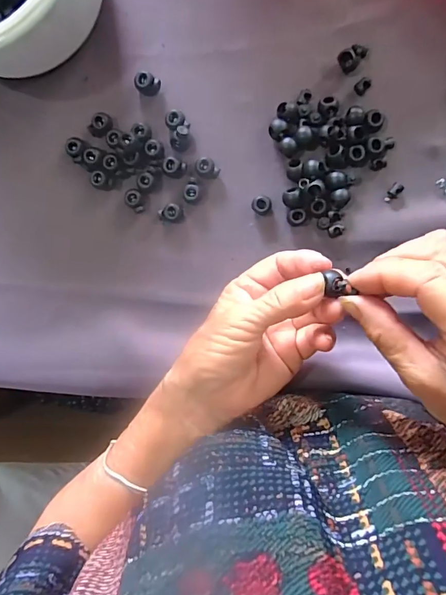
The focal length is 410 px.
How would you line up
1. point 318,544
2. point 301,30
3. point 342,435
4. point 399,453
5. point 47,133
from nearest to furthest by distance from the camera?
point 318,544 < point 399,453 < point 342,435 < point 301,30 < point 47,133

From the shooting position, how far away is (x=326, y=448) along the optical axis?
261 mm

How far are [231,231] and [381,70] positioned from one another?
16.6 centimetres

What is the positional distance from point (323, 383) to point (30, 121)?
0.312m

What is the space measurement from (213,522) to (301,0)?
35.7 centimetres

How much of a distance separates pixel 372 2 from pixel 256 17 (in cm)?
8.7

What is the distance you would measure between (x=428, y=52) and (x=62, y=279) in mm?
338

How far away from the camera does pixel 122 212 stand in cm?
33.5

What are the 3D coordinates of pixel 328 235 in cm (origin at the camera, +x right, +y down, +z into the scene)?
(8.3, -4.9, 31.6)

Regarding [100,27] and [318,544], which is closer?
[318,544]

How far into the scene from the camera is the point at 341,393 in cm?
30.3

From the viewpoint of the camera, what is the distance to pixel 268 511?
20.8 centimetres

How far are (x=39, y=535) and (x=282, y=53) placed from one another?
37.5 cm

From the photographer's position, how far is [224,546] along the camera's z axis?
0.654ft

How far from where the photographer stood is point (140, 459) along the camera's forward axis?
269mm

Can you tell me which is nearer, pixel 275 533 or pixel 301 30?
pixel 275 533

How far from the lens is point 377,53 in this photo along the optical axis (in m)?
0.295

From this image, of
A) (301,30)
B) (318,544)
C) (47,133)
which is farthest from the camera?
(47,133)

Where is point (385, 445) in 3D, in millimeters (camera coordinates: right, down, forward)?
(99, 90, 245)

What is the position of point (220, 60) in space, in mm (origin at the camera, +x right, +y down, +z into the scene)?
(-1, -185, 312)

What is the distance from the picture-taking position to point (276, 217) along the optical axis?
0.321m

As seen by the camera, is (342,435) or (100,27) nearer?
(342,435)

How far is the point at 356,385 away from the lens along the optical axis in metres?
0.294
